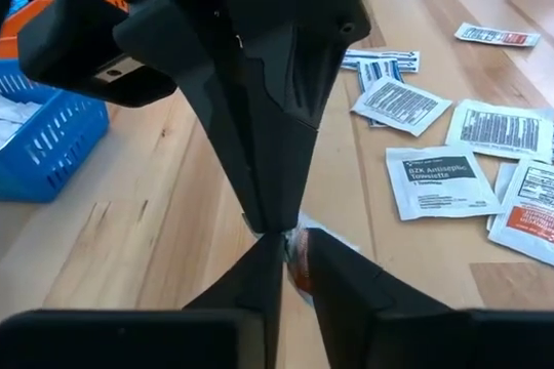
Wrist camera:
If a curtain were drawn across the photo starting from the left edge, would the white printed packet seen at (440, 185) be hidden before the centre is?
no
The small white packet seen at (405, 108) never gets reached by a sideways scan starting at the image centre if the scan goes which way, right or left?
left
